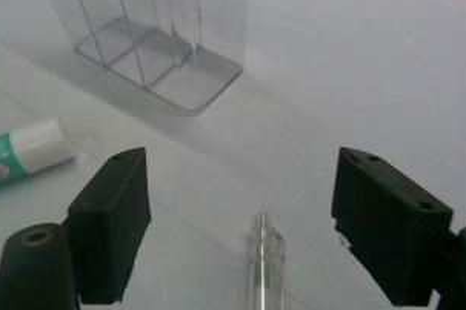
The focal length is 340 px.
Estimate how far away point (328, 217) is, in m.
0.17
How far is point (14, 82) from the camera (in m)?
0.24
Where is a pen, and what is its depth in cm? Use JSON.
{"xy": [268, 241], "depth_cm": 16.3}
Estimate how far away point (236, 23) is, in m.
0.20
